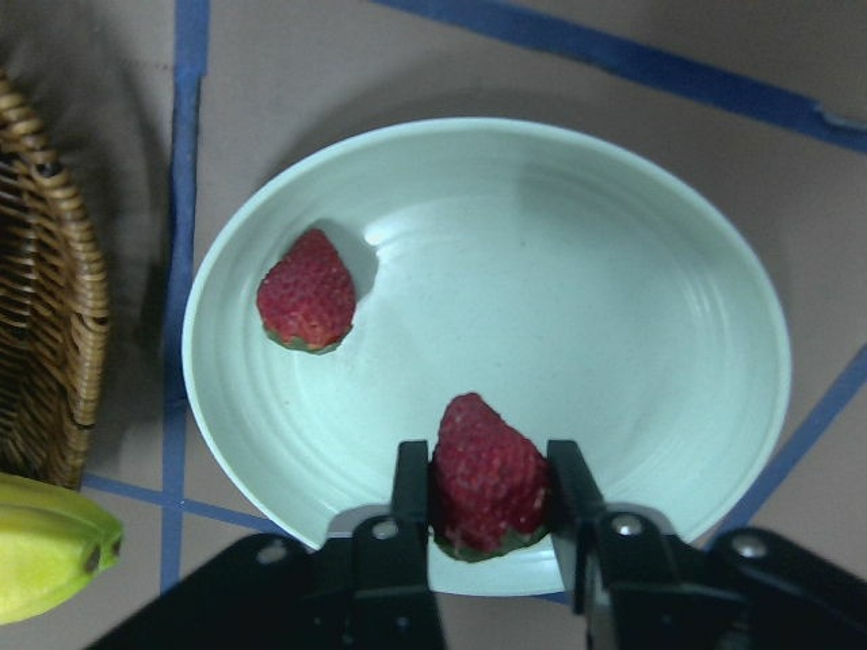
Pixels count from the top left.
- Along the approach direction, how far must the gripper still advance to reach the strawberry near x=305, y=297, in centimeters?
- 4 centimeters
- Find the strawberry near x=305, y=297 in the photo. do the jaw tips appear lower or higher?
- lower
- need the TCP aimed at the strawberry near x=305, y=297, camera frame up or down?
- up
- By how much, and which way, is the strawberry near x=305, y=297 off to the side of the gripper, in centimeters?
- left by 5 centimeters
